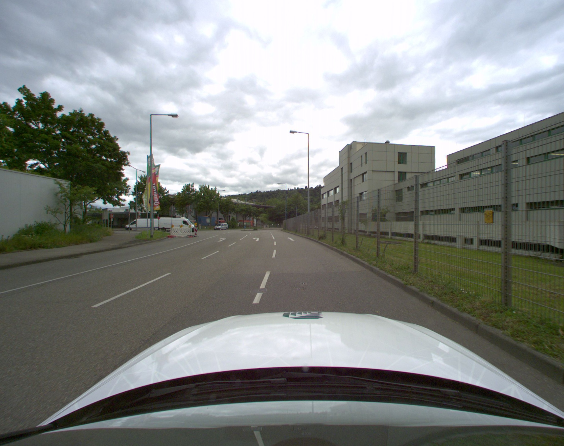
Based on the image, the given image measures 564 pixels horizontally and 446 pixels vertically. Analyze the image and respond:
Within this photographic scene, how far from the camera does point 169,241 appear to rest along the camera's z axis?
21861mm

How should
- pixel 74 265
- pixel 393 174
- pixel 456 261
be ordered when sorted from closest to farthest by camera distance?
1. pixel 74 265
2. pixel 456 261
3. pixel 393 174

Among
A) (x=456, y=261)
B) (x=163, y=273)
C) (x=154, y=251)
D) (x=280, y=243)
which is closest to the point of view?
(x=163, y=273)

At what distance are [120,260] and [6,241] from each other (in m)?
6.34

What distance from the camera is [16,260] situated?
10.7 meters

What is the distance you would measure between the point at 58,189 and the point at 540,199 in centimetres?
3788

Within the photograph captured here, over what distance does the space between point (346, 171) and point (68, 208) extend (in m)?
46.2

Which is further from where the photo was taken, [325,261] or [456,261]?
[456,261]

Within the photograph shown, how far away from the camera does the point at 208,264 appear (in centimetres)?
959

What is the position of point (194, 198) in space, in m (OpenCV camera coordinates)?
(-23.74, -6.80, 68.02)

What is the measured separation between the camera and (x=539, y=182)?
61.7 feet

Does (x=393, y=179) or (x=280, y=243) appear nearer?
(x=280, y=243)

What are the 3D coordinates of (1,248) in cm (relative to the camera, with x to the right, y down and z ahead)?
(-1316, 117, 1240)

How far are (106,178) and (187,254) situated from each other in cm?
1521

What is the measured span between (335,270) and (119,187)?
35.0 meters

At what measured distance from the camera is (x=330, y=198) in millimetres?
69166

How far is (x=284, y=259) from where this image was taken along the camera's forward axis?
1003 centimetres

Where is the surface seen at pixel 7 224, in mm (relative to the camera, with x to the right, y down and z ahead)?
(-16050, 65, 15422)

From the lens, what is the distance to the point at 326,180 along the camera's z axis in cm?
7232

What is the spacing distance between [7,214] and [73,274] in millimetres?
12006

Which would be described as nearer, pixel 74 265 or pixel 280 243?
pixel 74 265

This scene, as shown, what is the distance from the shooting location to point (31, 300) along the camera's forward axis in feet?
18.3

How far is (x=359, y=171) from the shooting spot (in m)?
46.3
